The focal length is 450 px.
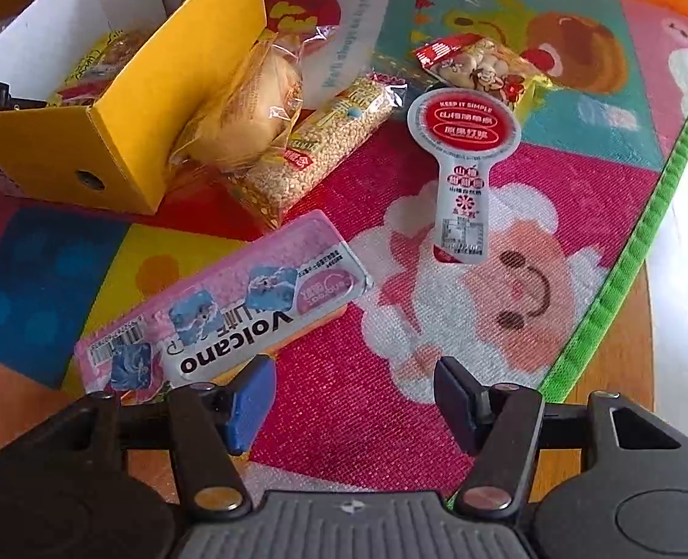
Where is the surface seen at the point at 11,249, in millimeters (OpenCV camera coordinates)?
(-199, -15, 220)

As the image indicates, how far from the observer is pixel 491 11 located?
0.961 feet

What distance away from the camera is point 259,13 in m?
0.288

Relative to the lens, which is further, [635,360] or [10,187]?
[10,187]

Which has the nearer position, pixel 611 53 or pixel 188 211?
pixel 188 211

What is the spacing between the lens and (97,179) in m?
0.201

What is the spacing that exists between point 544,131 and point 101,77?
0.885ft

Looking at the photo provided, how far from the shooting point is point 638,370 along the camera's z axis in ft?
0.568

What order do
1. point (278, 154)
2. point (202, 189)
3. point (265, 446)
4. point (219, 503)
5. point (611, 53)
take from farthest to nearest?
point (611, 53), point (202, 189), point (278, 154), point (265, 446), point (219, 503)

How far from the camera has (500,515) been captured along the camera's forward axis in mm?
55

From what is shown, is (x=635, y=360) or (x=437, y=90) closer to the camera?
(x=635, y=360)

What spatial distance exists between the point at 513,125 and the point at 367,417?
0.547 ft

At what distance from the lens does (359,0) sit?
1.029ft

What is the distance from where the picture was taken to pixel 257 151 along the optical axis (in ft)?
0.658

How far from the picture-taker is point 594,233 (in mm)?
207

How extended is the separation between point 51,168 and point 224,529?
220 mm

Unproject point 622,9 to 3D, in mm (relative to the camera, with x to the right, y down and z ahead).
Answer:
(234, -225, 280)

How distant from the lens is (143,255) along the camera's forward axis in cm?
21.3

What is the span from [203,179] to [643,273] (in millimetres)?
235

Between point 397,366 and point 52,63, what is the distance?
0.329 metres

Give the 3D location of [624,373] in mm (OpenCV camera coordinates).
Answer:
(125, 44, 174)

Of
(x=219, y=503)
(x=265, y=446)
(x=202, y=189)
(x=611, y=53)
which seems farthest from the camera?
(x=611, y=53)

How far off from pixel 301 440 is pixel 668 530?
0.144m
